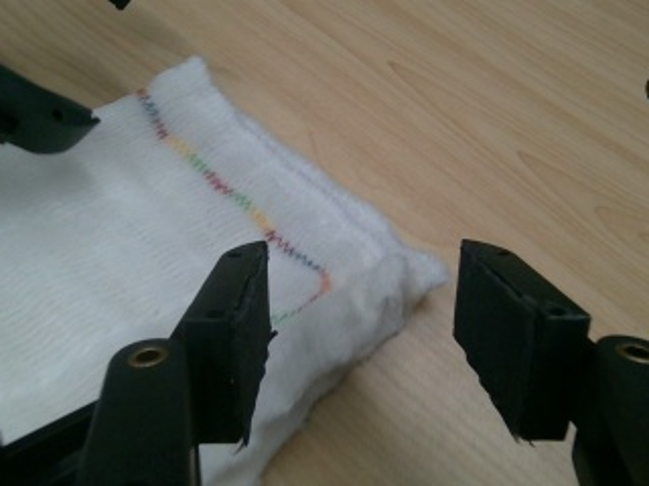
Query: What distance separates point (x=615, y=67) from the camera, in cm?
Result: Roughly 23.2 cm.
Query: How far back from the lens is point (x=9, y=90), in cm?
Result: Roughly 12.7 cm.
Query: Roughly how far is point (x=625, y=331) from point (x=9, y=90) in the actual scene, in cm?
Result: Roughly 21.6 cm.
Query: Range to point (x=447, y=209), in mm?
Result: Roughly 176 mm.
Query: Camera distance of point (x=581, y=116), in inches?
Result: Roughly 8.3 in.
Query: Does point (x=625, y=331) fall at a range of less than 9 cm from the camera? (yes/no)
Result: No.
